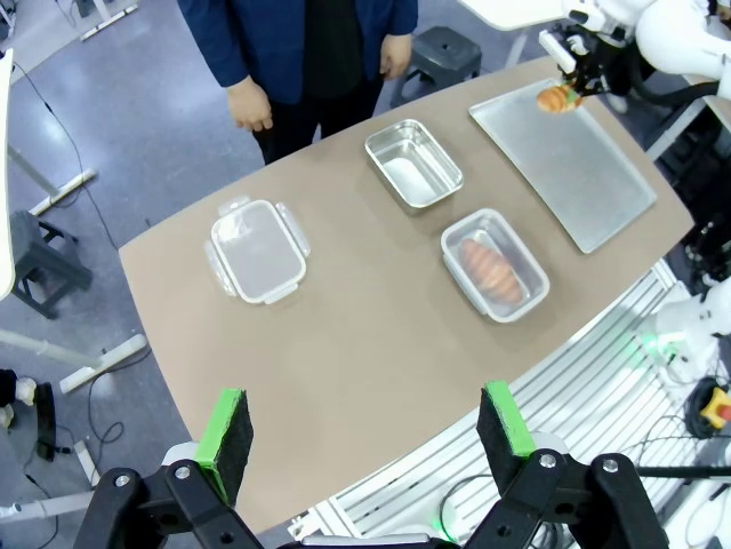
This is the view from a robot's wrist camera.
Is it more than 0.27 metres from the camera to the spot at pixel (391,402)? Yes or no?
Yes

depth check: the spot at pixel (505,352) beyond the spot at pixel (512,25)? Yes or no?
No

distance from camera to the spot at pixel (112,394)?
Around 1.492 metres

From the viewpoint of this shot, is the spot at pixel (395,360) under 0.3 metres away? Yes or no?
No

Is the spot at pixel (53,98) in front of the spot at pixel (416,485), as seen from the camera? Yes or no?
No

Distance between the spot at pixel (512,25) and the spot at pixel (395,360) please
Around 1.008 metres

